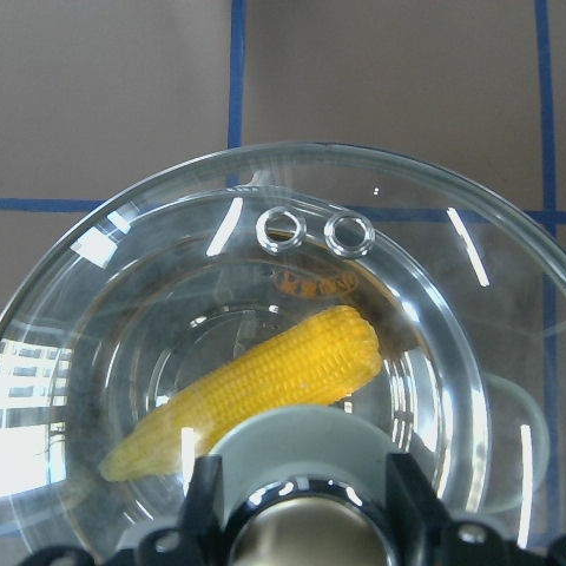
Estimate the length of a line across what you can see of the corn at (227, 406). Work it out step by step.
Actual size ~ 15.0 cm
Opposite edges: (101, 470), (374, 333)
Size in pixels = sqrt((374 - 101)**2 + (470 - 333)**2) = 305 px
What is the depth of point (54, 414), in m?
0.22
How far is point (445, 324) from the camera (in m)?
0.26
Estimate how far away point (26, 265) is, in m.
0.41
